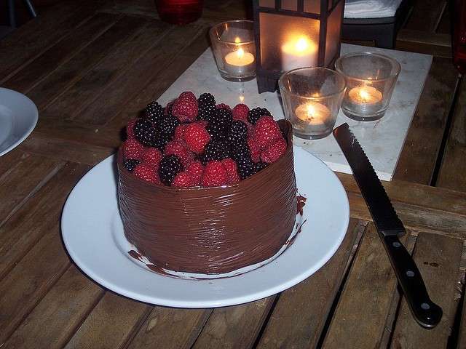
Between the white round plate @ (157, 289) and the glass votive holder @ (312, 100), which is at greater depth?
the glass votive holder

Which of the serrated bread knife and the point at (52, 23) is at the front, depth-wise?
the serrated bread knife

How far from the camera would you say the chocolate cake is?
81.2 cm

